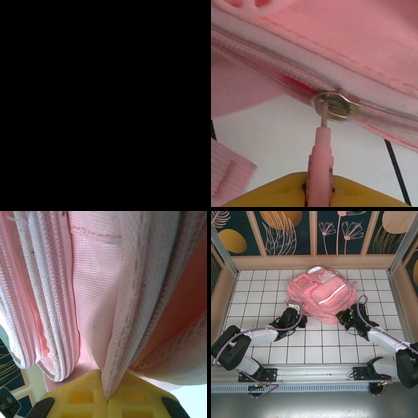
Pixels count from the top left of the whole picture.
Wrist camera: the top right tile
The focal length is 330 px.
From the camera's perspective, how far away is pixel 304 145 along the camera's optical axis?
0.175 metres

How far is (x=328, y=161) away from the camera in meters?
0.083

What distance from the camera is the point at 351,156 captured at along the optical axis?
0.615ft

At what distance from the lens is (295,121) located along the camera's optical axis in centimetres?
17.6

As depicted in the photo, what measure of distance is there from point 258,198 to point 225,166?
3.18 inches

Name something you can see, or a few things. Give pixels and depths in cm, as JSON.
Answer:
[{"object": "metal slider", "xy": [334, 105], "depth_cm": 9.6}]

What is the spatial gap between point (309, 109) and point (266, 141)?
0.100 feet

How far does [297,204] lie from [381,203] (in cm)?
1.9

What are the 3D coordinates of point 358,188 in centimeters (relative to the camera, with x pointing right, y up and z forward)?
(1.1, -2.1, 8.5)

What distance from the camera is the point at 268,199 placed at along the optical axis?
0.254 ft

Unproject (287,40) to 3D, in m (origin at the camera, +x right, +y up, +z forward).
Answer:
(-0.007, 0.017, 0.086)

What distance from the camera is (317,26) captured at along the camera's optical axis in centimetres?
8.8

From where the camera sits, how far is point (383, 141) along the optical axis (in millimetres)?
201

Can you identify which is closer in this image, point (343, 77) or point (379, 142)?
point (343, 77)

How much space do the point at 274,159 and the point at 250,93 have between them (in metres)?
0.034

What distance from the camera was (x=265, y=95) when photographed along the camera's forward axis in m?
0.170

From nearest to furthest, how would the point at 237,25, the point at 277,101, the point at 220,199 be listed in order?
the point at 237,25 → the point at 220,199 → the point at 277,101
